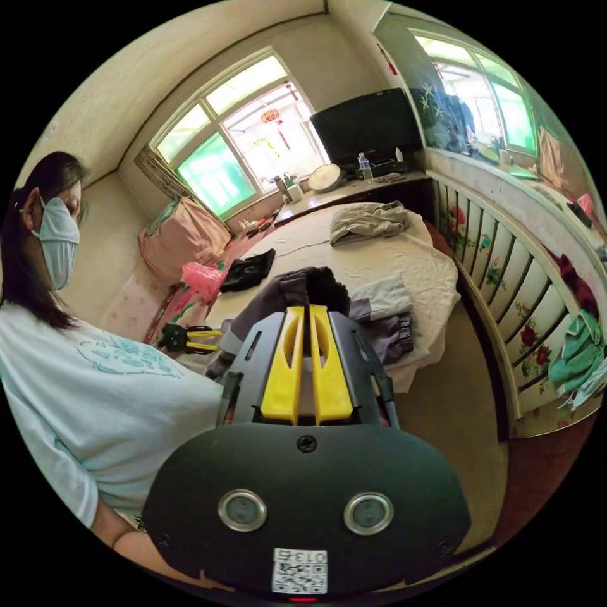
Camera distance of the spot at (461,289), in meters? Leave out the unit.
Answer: 1.026
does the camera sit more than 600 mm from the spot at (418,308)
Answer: No.
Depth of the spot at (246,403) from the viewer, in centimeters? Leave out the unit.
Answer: 6.1
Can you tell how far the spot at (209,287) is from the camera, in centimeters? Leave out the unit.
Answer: 128.1
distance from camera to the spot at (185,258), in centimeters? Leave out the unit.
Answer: 186.7
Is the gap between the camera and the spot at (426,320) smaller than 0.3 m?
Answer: No.
